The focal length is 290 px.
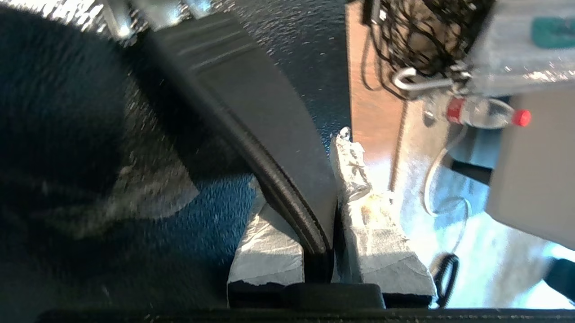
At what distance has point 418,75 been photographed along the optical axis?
2.240 feet

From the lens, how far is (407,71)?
0.656m
